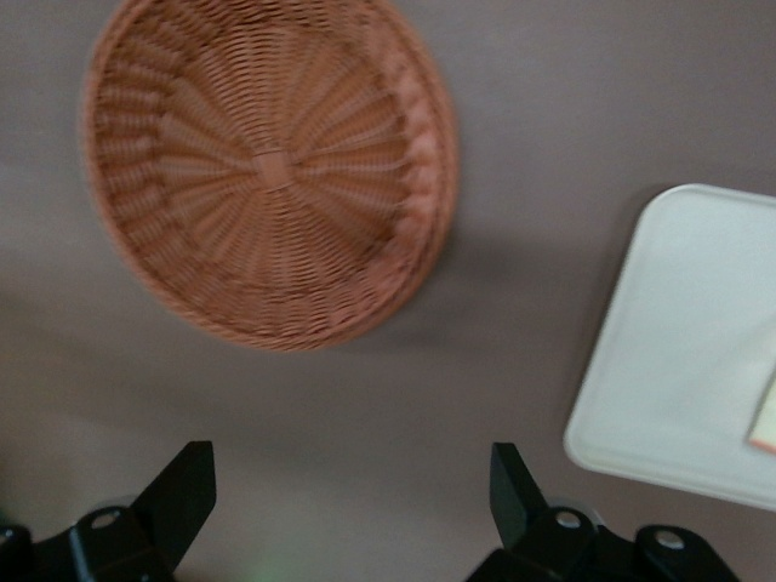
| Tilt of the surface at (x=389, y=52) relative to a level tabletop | 60 deg |
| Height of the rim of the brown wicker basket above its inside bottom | 48 mm |
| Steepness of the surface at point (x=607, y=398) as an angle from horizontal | 0 deg |
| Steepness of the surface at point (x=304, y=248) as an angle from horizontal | 4 deg |
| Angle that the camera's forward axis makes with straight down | 18 deg |
